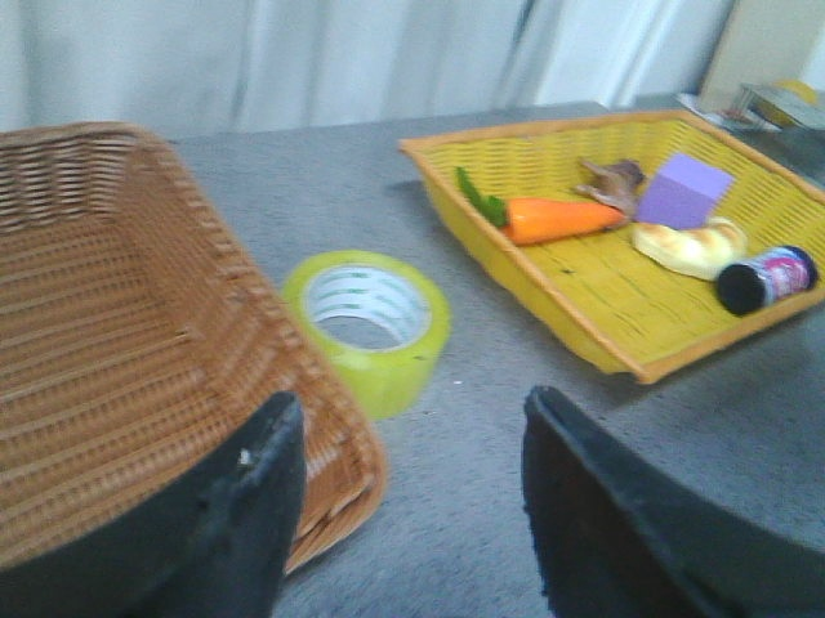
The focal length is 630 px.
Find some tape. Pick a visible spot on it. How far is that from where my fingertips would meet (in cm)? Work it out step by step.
Where the fingertips would meet: at (411, 463), depth ~ 11.6 cm
Tape: at (359, 289), depth ~ 44.7 cm
Ahead = object depth - fingertip depth = 44.7 - 11.6 = 33.1 cm
Right of the fingertips ~ -3.8 cm
Down from the fingertips ~ -2.9 cm
Total distance = sqrt(ahead**2 + right**2 + down**2) = sqrt(33.1**2 + (-3.8)**2 + (-2.9)**2) = 33.4 cm
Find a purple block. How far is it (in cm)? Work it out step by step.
Pixel: (686, 189)
Edges: (651, 181), (710, 210)
Size in pixels = sqrt((710 - 651)**2 + (210 - 181)**2) = 66 px
Physical size ~ 6.0 cm
Depth = focal length * physical size / size in pixels = 630 * 6.0 / 66 = 57.3 cm
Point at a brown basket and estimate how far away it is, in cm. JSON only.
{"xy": [147, 335], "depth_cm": 38.6}
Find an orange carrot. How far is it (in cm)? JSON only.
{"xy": [536, 219], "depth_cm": 54.2}
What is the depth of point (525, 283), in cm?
46.0
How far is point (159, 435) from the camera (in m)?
0.34
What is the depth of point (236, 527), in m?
0.07
